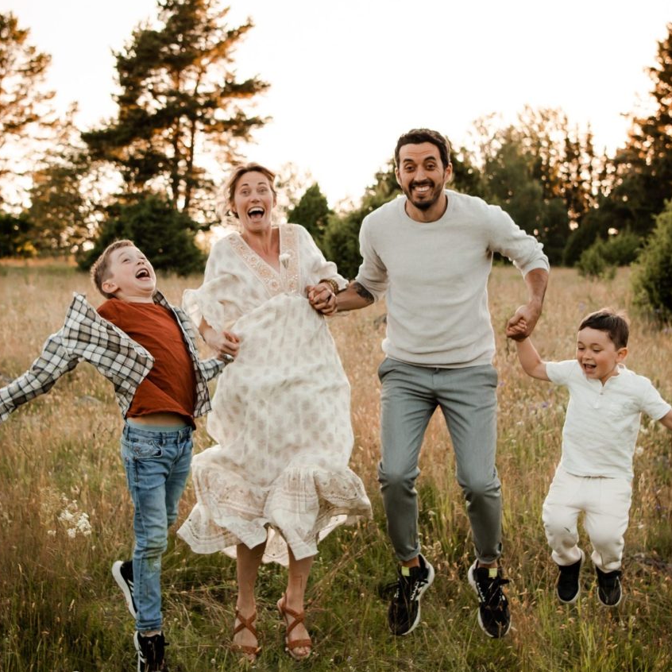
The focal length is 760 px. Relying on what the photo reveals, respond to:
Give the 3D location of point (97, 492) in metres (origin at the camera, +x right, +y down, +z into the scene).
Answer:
(-1.53, 1.00, 4.91)

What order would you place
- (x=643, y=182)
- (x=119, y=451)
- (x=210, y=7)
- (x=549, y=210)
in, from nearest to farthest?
(x=119, y=451), (x=210, y=7), (x=643, y=182), (x=549, y=210)

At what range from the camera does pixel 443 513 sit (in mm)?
4610

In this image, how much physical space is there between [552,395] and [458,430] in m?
3.18

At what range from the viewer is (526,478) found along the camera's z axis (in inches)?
193

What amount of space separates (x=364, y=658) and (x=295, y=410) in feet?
3.93

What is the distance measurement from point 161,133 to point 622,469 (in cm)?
2905

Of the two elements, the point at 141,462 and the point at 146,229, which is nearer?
the point at 141,462

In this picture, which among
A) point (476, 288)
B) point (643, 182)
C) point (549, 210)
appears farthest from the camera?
point (549, 210)

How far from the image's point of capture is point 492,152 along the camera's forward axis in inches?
2183

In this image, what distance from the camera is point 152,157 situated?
98.0 ft

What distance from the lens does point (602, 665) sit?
122 inches

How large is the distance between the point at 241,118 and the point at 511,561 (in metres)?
28.5

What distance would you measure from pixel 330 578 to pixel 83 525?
1.40 meters

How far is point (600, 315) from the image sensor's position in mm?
3538

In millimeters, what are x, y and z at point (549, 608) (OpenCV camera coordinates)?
(1025, 1312, 3613)

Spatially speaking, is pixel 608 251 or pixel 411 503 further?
pixel 608 251

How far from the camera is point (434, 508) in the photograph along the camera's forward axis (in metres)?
4.81

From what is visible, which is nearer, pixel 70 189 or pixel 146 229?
pixel 146 229

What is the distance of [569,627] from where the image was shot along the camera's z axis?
345 cm

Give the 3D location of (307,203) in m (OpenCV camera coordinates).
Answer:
(-0.85, -3.88, 22.40)

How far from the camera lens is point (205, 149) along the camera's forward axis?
3044 centimetres

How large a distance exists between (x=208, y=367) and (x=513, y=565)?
2.05 metres
